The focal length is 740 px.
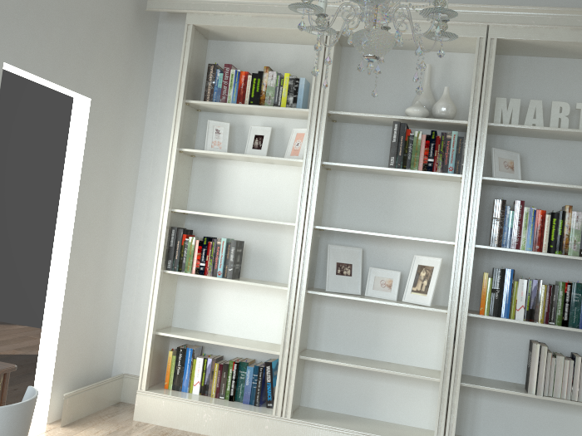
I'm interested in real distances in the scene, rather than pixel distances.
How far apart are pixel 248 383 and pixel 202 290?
0.74 m

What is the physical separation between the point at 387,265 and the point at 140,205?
1797 millimetres

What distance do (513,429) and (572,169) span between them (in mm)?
1647

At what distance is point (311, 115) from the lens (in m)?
4.64

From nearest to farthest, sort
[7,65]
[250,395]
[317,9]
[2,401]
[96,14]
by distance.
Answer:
[317,9] < [2,401] < [7,65] < [96,14] < [250,395]

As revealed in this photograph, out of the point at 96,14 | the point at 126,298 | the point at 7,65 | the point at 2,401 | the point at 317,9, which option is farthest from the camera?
the point at 126,298

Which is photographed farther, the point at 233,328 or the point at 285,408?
the point at 233,328

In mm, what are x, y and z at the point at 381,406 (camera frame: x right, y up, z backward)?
(580, -1215, -4828)

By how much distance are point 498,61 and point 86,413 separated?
3.48m

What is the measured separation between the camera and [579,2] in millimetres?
4670

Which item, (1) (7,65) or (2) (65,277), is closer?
(1) (7,65)

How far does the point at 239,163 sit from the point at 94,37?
4.27 ft

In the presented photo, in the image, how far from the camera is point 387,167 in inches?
193

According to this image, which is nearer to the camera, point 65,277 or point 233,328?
point 65,277

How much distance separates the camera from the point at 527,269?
467 cm

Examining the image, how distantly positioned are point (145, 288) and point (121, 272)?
0.65 ft

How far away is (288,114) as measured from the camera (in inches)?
192

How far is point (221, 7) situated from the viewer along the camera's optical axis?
477 cm

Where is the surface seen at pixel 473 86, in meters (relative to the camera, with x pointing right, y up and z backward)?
(1.09, 0.79, -4.42)

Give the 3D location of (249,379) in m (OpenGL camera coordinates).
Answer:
(-0.27, -1.04, -4.79)

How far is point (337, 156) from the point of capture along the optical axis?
4.97 m

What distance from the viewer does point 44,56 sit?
3955mm

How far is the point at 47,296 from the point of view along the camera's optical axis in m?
4.50
